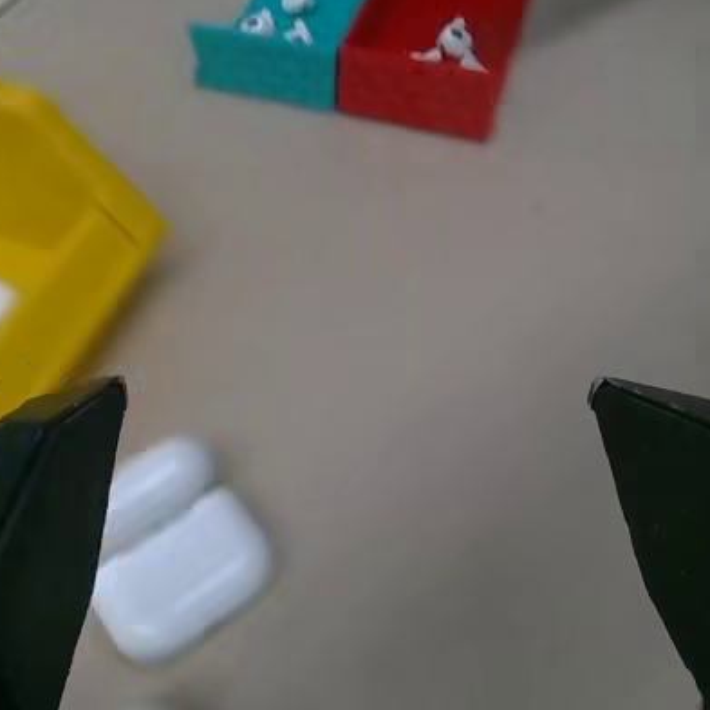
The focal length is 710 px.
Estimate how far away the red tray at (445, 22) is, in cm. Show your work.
Physical size ~ 7.8 cm
Edges: (365, 2), (517, 41)
Size in pixels = sqrt((517 - 365)**2 + (41 - 2)**2) = 157 px
Depth = focal length * physical size / size in pixels = 710 * 7.8 / 157 = 35.3 cm
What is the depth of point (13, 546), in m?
0.064
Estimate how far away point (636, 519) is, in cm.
8.9
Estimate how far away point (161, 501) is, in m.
0.192
